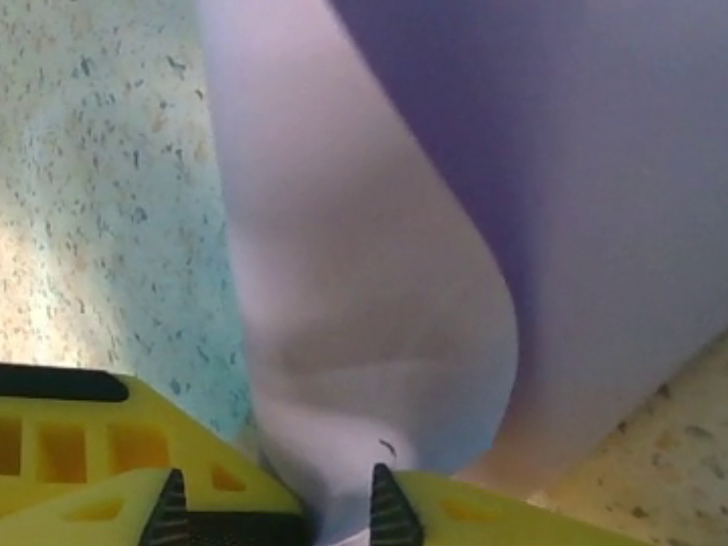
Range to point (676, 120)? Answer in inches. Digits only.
3.0
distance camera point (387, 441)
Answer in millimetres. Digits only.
114
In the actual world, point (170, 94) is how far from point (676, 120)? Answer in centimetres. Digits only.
9.8
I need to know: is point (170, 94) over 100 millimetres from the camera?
Yes
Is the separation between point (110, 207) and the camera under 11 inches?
Yes
